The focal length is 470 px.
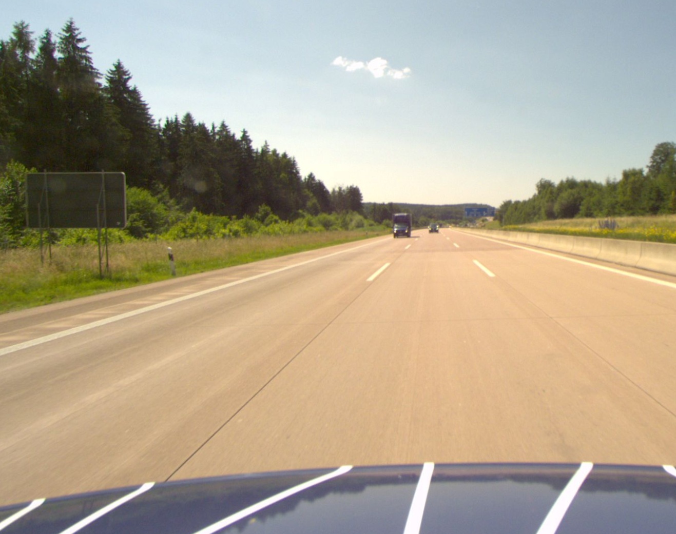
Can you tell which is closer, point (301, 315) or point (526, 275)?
point (301, 315)

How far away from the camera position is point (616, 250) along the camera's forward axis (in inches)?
584

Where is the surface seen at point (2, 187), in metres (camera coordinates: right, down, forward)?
(-23.27, -5.94, 38.83)

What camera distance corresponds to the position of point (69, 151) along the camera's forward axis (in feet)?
228

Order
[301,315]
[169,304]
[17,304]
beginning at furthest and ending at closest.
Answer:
[17,304] → [169,304] → [301,315]

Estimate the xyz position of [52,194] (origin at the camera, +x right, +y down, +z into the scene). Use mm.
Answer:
(-9499, -2614, 18359)

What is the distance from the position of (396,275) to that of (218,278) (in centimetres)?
616

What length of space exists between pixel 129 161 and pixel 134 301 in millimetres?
67356

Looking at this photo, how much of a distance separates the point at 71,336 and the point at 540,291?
914 centimetres

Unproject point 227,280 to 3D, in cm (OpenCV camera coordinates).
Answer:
(-335, 38, 1632)

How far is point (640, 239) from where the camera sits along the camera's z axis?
13.9 m

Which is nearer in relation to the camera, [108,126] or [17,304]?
[17,304]

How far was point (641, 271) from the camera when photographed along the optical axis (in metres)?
12.5

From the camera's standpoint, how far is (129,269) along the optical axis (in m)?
18.8

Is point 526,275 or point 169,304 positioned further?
point 526,275

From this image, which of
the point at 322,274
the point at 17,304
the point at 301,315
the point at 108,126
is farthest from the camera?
the point at 108,126

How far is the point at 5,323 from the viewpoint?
420 inches

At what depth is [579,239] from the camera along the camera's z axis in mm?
18947

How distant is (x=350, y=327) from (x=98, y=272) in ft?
43.5

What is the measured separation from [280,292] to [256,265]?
9877 mm

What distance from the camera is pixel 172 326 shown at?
915 cm

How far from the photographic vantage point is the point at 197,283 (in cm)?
1602

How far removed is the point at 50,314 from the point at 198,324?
13.6 feet
